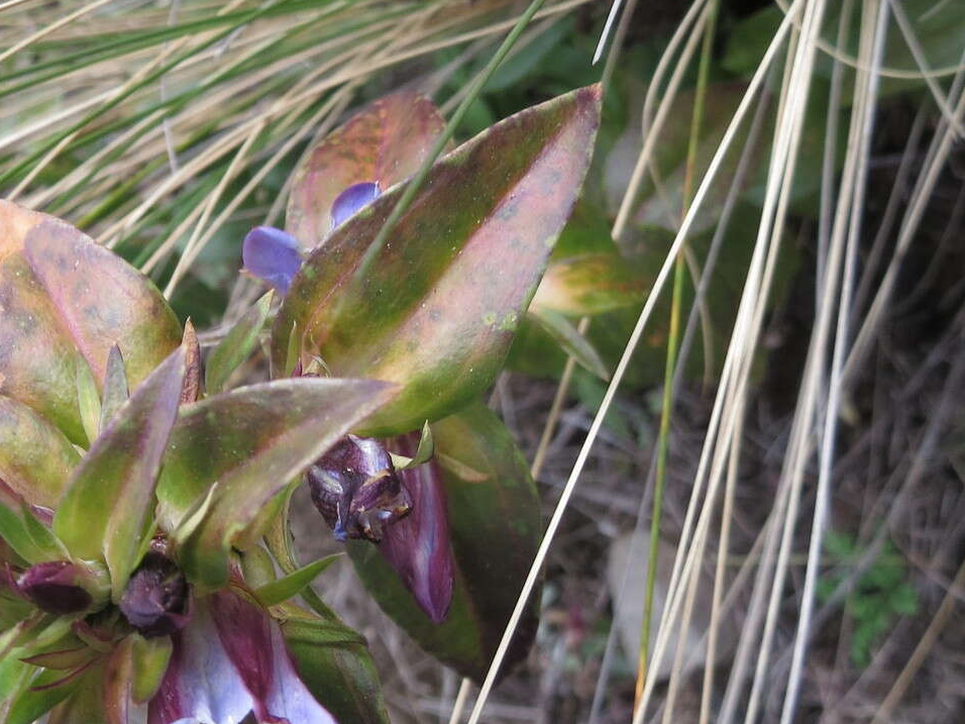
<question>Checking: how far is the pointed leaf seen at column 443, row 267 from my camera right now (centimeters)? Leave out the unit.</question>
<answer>19.8</answer>
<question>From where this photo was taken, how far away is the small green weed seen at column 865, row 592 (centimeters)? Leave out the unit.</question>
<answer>35.9</answer>
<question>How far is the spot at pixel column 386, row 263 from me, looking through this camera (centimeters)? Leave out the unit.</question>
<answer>19.8</answer>
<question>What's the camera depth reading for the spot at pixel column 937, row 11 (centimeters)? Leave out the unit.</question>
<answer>29.1</answer>
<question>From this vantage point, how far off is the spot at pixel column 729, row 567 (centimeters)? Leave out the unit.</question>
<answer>37.0</answer>
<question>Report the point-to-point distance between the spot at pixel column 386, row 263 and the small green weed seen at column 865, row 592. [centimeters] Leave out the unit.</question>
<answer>19.9</answer>
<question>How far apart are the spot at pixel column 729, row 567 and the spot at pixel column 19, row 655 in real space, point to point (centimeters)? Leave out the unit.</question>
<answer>22.1</answer>
